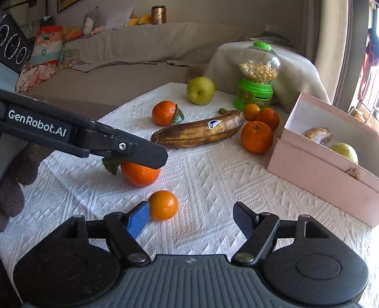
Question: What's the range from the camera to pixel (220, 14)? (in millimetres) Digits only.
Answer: 930

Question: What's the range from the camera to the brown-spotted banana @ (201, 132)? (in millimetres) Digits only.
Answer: 248

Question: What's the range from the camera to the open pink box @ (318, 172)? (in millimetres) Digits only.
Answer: 178

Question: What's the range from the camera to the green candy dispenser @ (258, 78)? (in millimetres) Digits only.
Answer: 310

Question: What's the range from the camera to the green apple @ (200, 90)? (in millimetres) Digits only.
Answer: 348

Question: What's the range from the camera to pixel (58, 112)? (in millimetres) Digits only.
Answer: 62

